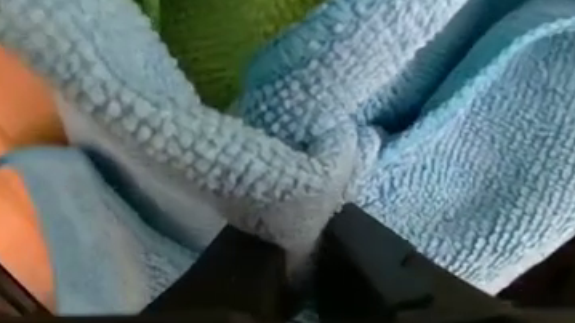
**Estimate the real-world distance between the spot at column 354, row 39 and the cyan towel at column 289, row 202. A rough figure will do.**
About 29 millimetres

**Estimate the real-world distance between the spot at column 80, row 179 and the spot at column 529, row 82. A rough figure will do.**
About 131 millimetres

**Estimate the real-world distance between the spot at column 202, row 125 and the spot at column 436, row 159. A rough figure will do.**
About 83 millimetres

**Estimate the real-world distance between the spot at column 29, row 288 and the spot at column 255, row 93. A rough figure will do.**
About 195 millimetres

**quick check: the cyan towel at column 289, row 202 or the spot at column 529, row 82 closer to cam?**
The cyan towel at column 289, row 202

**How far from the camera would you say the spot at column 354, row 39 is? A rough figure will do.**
About 86 millimetres

